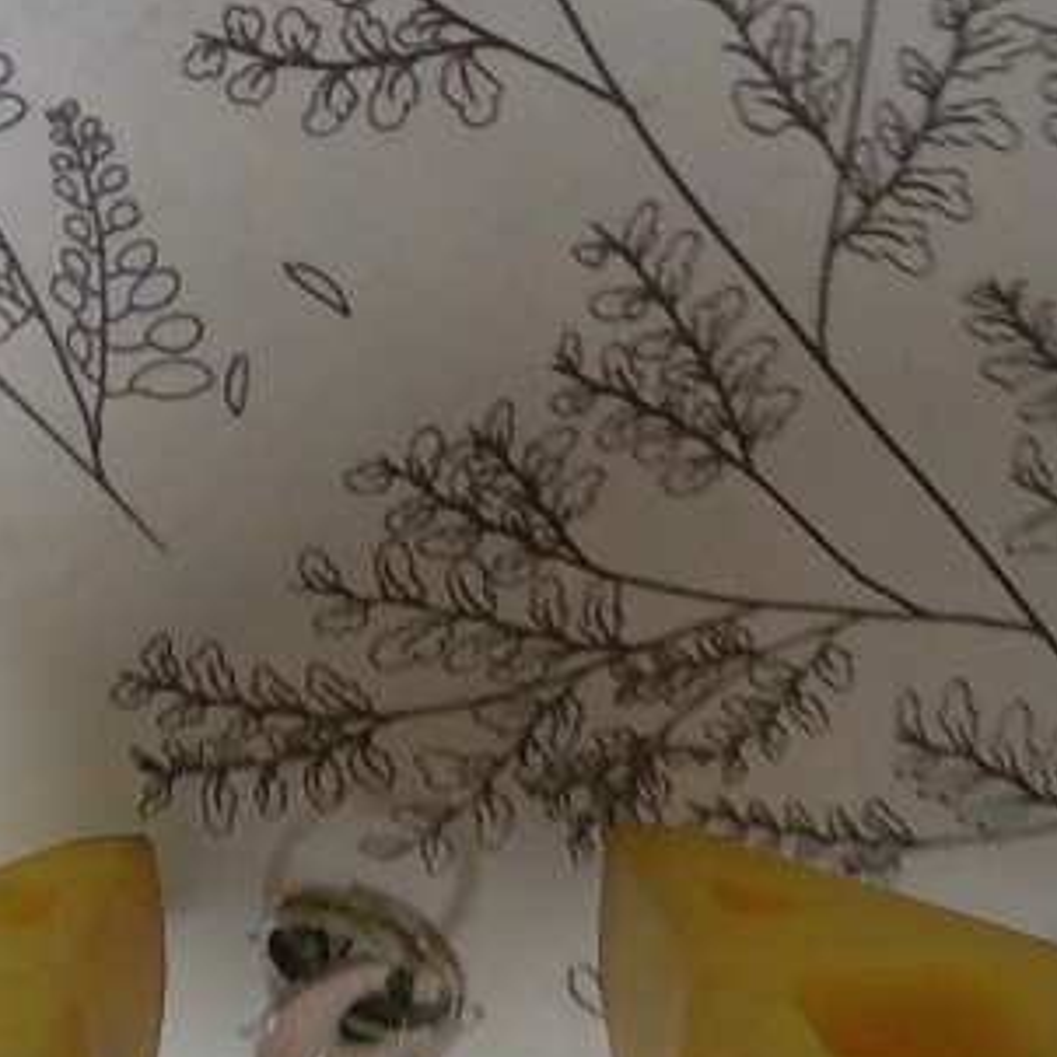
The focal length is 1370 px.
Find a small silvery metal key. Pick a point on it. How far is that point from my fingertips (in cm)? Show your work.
Where the fingertips would meet: pixel (384, 894), depth: about 9.3 cm
Small silvery metal key: pixel (337, 1048), depth: about 10.3 cm
Ahead = object depth - fingertip depth = 10.3 - 9.3 = 1.0 cm
Right of the fingertips: about -0.3 cm
Down from the fingertips: about 1.5 cm
Straight-line distance = sqrt(ahead^2 + right^2 + down^2) = sqrt(1.0^2 + (-0.3)^2 + 1.5^2) = 1.8 cm
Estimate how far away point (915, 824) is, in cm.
10.0
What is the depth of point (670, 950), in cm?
7.5
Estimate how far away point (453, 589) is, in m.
0.091
